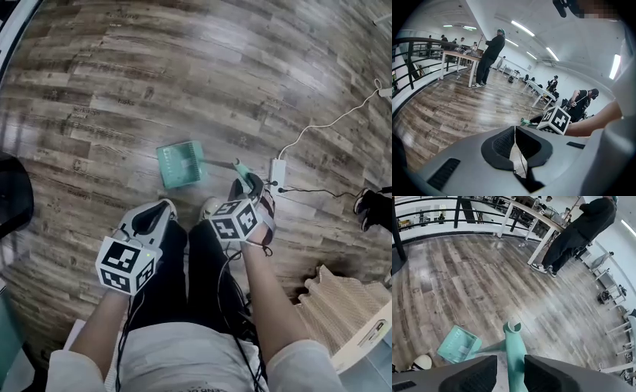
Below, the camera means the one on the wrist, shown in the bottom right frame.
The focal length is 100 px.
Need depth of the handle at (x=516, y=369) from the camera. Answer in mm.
around 88 mm
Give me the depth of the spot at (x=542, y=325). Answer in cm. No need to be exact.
around 98 cm
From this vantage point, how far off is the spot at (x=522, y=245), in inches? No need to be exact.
around 78 in
